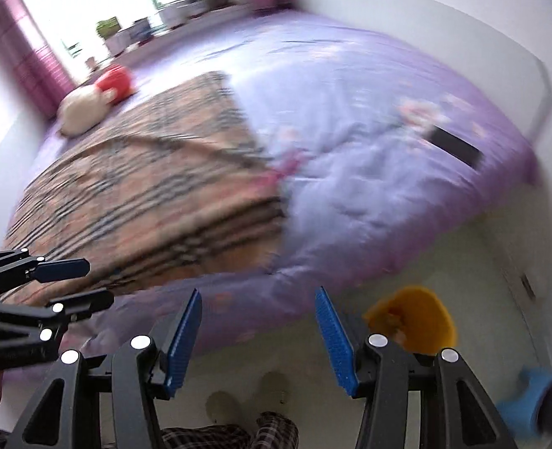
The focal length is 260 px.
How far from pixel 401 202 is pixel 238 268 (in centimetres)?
39.6

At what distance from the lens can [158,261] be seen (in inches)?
9.08

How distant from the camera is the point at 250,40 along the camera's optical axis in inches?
48.19

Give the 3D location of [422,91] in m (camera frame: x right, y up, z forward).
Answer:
(0.495, 0.442, 0.670)

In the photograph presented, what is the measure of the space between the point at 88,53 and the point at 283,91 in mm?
1764

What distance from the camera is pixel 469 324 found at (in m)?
0.722

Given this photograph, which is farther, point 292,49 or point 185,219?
point 292,49

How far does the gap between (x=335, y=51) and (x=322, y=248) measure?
0.950 metres

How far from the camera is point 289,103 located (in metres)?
0.760

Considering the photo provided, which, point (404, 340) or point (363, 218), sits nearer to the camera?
point (363, 218)

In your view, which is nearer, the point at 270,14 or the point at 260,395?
the point at 260,395

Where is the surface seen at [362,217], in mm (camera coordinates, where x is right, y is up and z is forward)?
(171, 15, 486)

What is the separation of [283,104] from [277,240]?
26.72 inches

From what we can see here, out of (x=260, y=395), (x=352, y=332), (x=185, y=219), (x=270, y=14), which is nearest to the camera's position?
(x=352, y=332)

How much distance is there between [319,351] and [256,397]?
0.277 metres

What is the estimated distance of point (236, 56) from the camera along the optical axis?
1.115 metres

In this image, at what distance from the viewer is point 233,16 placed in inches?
57.44

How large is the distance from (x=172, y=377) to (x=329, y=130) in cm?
68.2

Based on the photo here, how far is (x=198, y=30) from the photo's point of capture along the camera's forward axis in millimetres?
1457

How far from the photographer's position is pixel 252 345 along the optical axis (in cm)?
84.6

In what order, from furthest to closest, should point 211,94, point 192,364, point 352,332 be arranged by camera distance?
point 192,364, point 211,94, point 352,332

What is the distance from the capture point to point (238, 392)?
0.757 metres

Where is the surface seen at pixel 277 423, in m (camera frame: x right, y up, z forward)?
(0.013, -0.571, 0.572)
